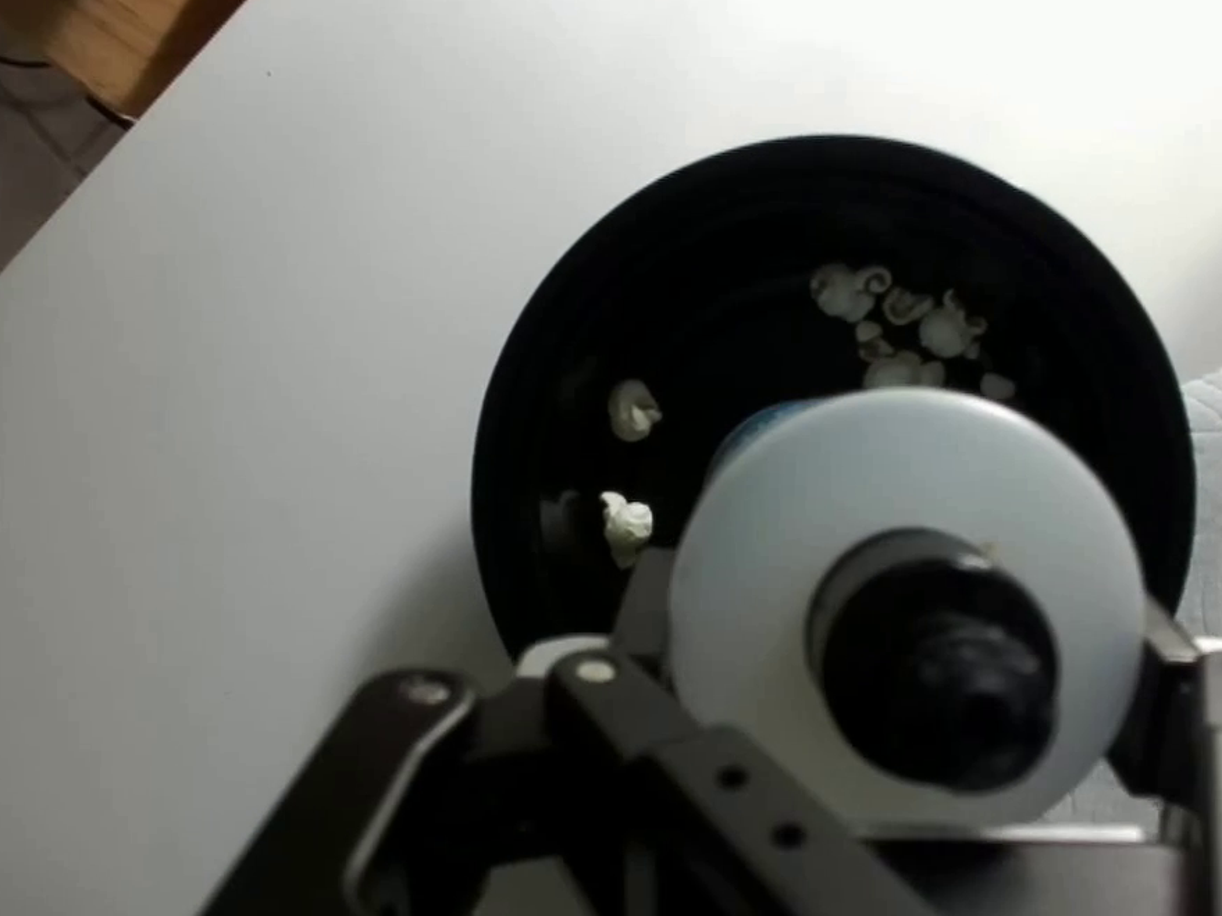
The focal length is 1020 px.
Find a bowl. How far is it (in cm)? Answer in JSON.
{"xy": [684, 250], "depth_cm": 27.6}
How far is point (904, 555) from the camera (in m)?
0.113
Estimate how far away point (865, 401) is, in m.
0.130
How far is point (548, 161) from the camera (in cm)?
31.3
